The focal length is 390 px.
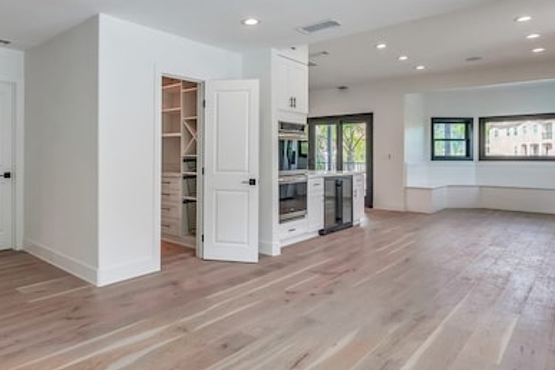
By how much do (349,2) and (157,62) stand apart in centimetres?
194

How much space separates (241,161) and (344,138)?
547 cm

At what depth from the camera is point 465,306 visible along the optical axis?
348 cm

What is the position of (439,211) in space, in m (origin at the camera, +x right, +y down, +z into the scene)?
(3.23, 0.51, 8.75)

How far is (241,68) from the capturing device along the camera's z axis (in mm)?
4884

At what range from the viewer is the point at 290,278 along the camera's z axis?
3966mm

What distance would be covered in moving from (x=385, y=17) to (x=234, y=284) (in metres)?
2.84

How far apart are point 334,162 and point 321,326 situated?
6979 millimetres

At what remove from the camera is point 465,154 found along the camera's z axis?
31.0ft

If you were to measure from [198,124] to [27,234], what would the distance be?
8.26 ft

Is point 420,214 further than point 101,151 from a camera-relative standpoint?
Yes

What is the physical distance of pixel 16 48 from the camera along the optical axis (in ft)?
13.8

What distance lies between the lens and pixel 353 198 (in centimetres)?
694

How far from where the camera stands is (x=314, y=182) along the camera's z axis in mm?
5929

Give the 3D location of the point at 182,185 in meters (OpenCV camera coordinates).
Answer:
(-1.32, 0.00, 5.21)

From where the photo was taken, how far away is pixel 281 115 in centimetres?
499

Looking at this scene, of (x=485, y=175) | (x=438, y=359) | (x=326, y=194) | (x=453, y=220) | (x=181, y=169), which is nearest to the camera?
(x=438, y=359)

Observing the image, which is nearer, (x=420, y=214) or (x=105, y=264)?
(x=105, y=264)

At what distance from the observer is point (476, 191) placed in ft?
30.7

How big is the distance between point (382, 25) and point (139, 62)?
2.41 m

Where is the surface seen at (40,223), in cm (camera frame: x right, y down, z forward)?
(-276, 45, 420)

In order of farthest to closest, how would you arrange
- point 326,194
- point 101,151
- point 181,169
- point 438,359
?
point 326,194, point 181,169, point 101,151, point 438,359

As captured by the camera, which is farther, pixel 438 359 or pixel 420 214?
pixel 420 214
